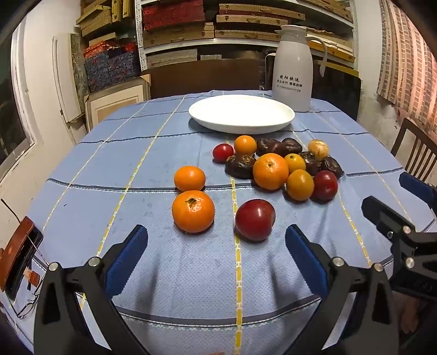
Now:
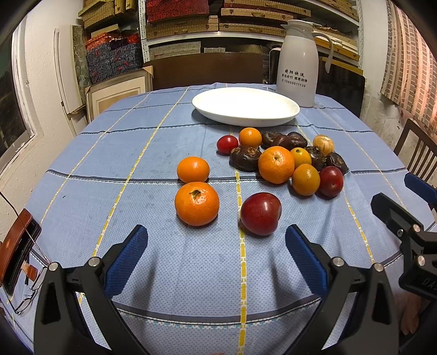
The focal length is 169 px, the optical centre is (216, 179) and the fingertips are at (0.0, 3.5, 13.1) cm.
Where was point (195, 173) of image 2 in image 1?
[192, 182]
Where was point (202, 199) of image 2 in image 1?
[197, 207]
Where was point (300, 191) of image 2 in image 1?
[294, 197]
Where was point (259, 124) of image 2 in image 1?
[255, 131]
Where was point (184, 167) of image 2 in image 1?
[181, 176]
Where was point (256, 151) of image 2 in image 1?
[250, 158]
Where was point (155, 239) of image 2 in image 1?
[154, 246]
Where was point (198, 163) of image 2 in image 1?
[194, 172]
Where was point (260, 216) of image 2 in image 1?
[254, 223]
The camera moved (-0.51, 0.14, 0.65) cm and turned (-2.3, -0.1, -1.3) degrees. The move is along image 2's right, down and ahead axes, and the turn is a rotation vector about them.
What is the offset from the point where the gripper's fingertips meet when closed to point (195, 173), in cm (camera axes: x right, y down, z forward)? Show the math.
Same point in image 1: (192, 182)
Lens distortion: small
Corrected for the turn = (192, 182) rotated by (2.3, 0.1, 1.3) degrees = (192, 175)
Disparity in x = 192 - 195 = -3 px, too small to triangulate
Estimated depth ≈ 19.4 cm
Right of the camera = (x - centre x) · depth / focal length = (195 - 216) · 19.4 / 169 = -2.4 cm
Down from the camera = (y - centre y) · depth / focal length = (173 - 179) · 19.4 / 169 = -0.7 cm
Offset = (right, down, depth) - fingertips = (-2.4, -0.7, 19.4) - (0.0, 3.5, 13.1) = (-2.4, -4.2, 6.3) cm
If I closed now, would that point be between the fingertips? no
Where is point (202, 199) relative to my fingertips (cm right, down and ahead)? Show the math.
Same point in image 1: (197, 207)
Lens distortion: small
Corrected for the turn = (197, 207) rotated by (2.3, 0.1, 1.3) degrees = (197, 200)
Disparity in x = 197 - 202 = -5 px, too small to triangulate
Estimated depth ≈ 15.1 cm
Right of the camera = (x - centre x) · depth / focal length = (202 - 216) · 15.1 / 169 = -1.3 cm
Down from the camera = (y - centre y) · depth / focal length = (199 - 179) · 15.1 / 169 = 1.8 cm
Offset = (right, down, depth) - fingertips = (-1.3, 1.8, 15.1) - (0.0, 3.5, 13.1) = (-1.3, -1.7, 2.0) cm
If I closed now, would that point be between the fingertips? no
